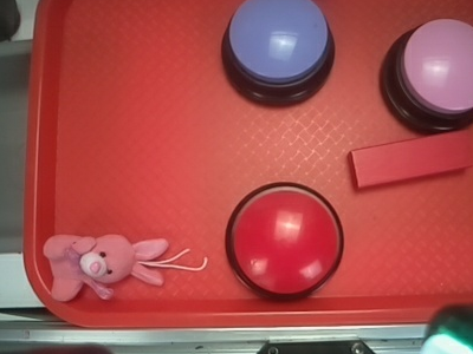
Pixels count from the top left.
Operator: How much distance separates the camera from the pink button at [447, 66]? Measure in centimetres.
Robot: The pink button at [447, 66] sits about 27.6 centimetres away.
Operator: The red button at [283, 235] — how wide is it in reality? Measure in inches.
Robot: 3.2 inches
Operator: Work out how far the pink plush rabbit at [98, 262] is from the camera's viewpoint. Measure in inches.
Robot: 10.6 inches from the camera.
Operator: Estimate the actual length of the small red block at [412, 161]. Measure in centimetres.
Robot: 9.1 centimetres or so.
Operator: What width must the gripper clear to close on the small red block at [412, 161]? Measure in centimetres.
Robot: Looks like 2.9 centimetres.
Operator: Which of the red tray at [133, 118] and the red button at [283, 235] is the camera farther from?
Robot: The red tray sits farther back.
